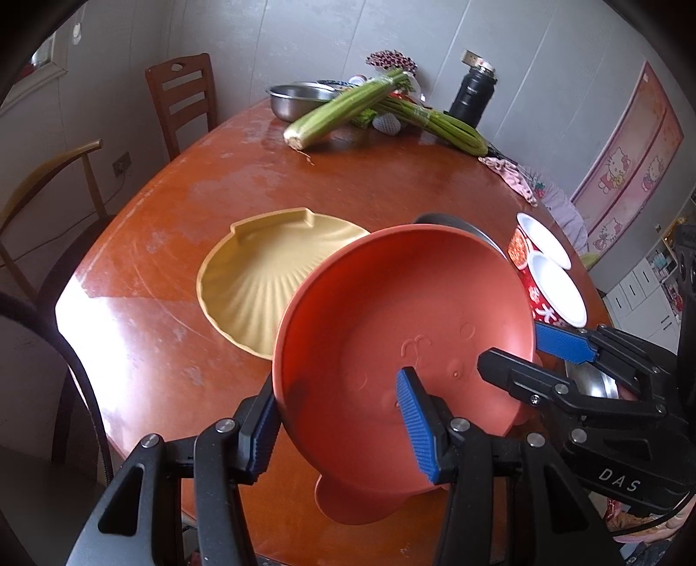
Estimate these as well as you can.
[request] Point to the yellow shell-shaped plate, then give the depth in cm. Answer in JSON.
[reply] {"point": [261, 279], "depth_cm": 20.7}
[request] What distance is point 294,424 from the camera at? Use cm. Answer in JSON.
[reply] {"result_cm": 10.5}
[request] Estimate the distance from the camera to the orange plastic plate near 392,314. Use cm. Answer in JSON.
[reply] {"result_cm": 14.5}
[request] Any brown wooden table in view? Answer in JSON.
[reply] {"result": true}
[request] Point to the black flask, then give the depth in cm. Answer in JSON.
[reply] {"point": [474, 92], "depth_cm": 52.0}
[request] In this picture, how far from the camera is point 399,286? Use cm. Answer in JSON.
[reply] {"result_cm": 14.4}
